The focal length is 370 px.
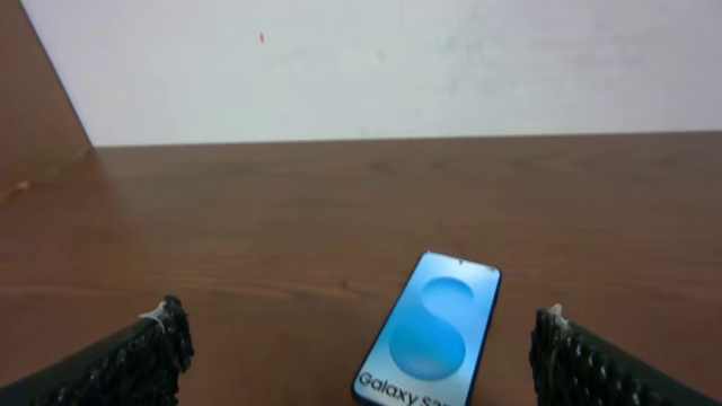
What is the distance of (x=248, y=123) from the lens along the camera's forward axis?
2.044 ft

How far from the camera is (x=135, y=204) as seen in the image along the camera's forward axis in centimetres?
48.4

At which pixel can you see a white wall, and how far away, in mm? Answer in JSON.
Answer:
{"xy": [372, 68], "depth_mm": 562}

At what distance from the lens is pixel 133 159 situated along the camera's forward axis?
0.612m

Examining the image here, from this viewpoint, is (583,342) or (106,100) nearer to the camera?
(583,342)

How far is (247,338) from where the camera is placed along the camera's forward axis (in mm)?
293

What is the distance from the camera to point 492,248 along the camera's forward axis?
0.367 meters

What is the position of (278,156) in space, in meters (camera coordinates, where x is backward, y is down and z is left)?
(-0.588, -0.076, 0.138)

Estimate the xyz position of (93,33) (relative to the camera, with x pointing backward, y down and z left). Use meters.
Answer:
(-0.561, -0.263, 0.420)

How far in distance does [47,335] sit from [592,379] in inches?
15.75

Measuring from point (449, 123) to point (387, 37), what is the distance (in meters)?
0.167

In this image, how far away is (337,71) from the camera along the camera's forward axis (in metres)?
0.569

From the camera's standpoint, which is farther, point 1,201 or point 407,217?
point 1,201

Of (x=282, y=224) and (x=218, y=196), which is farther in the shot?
(x=218, y=196)

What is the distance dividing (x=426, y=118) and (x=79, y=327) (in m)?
0.513

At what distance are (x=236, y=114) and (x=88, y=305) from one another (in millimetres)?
374

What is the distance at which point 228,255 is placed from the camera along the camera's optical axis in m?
0.385

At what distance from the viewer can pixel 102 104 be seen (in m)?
0.622
